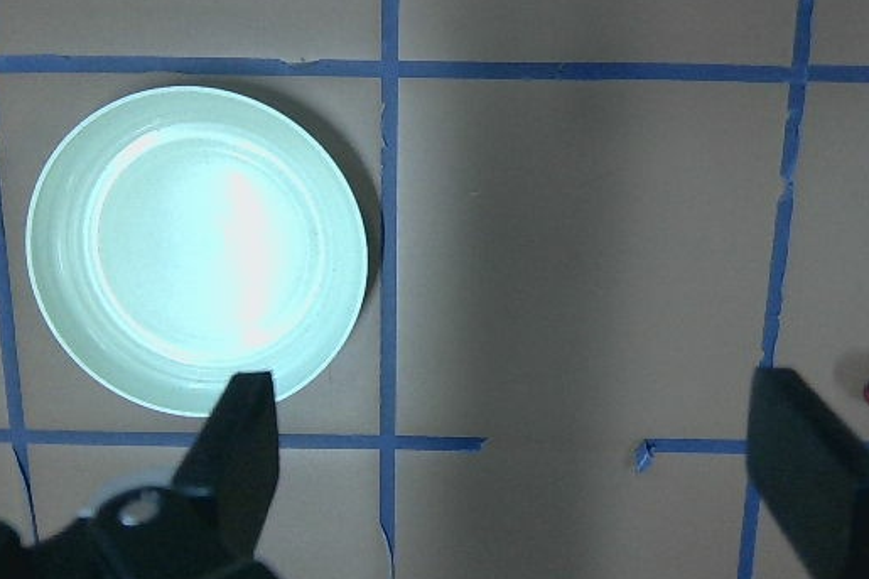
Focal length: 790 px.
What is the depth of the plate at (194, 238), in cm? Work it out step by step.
Physical span ≈ 19.9 cm
Edges: (30, 281), (359, 215)
Apparent span = √((359 - 30)² + (281 - 215)²) = 336 px
Depth = focal length × physical span / apparent span = 790 × 19.9 / 336 = 46.8 cm
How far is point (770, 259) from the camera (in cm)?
48.1
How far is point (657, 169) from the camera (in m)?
0.470
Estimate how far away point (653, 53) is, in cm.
45.6
